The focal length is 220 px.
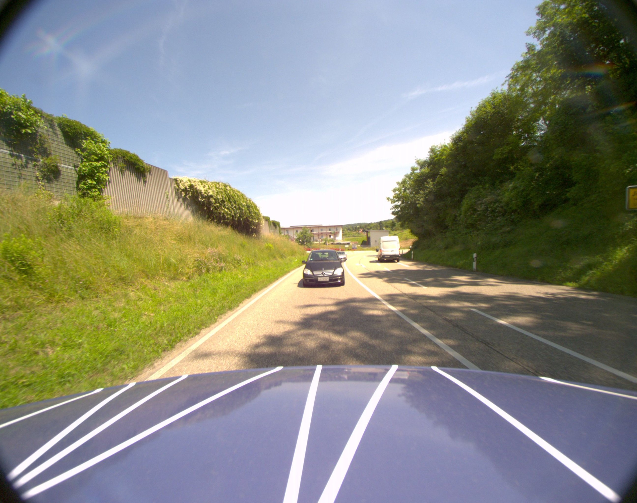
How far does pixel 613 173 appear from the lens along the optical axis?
8.81 metres

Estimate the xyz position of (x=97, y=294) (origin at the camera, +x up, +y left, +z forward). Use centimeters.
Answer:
(-99, 536, 541)

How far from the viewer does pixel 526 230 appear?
43.4ft

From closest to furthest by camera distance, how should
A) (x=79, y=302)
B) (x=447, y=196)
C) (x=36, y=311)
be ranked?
(x=36, y=311) < (x=79, y=302) < (x=447, y=196)

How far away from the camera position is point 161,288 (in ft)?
23.4

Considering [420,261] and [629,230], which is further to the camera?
[420,261]

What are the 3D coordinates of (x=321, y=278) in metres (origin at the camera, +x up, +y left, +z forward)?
(-1.11, -0.06, 10.07)

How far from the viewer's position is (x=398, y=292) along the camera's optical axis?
316 inches

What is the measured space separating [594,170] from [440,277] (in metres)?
8.68

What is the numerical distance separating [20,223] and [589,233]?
18.4 m

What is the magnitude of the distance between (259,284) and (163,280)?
3.93 metres

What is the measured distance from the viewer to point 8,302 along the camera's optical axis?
12.2ft

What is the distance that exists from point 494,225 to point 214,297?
1920 centimetres

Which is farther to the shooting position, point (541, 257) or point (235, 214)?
point (235, 214)

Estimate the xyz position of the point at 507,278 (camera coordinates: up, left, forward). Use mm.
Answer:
(-1120, -8503, 10119)

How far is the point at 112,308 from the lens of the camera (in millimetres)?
5263

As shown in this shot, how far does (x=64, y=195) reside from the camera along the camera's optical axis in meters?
9.25

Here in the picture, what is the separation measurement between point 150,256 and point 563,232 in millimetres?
17050

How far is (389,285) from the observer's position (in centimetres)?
966

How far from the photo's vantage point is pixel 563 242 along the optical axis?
9826 millimetres

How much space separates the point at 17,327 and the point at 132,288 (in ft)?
9.25

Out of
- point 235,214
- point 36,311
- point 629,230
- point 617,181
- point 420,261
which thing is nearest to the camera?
point 36,311

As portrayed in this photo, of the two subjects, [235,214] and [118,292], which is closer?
[118,292]
